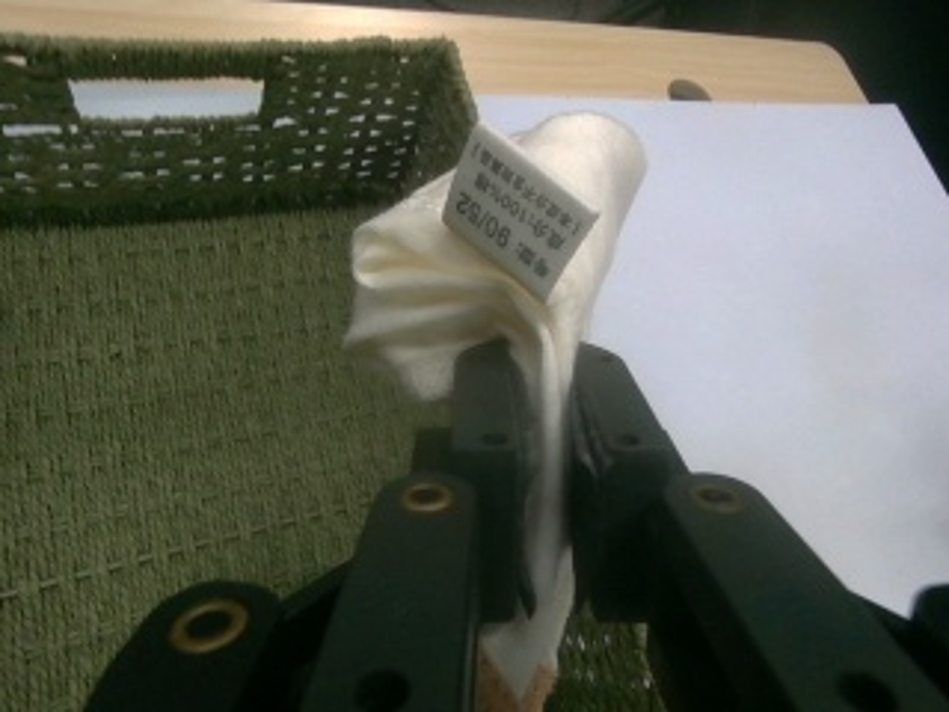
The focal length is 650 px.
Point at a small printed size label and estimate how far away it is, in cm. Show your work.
Position in the image: (511, 212)
Edges: (458, 166), (572, 257)
Size in the image = √((572 - 458)² + (257 - 166)²) = 146 px
Actual size ≈ 2.1 cm
Depth = focal length · actual size / size in the image = 650 · 2.1 / 146 = 9.3 cm
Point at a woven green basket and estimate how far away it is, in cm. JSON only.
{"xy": [123, 437], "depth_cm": 29.7}
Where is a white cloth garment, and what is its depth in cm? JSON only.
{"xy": [437, 304], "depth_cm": 10.6}
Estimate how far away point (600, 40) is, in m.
0.565
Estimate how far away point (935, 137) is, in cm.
106.9
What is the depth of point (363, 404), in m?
0.340
